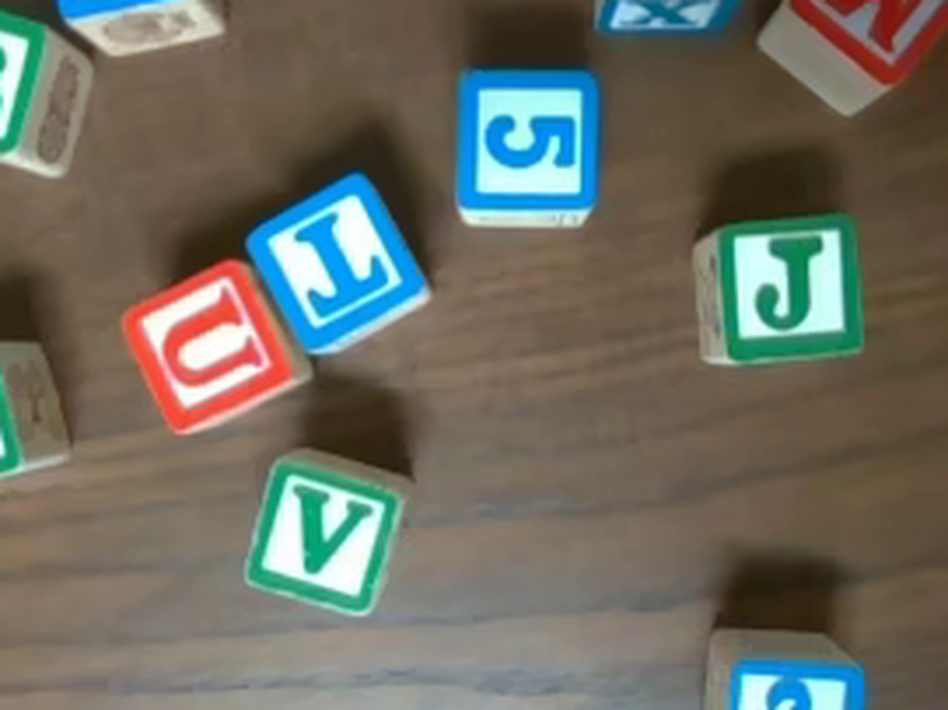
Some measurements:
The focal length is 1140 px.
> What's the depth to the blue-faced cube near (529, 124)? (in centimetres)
That's 24.5 cm.
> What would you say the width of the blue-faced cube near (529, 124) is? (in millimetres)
About 30 mm across.
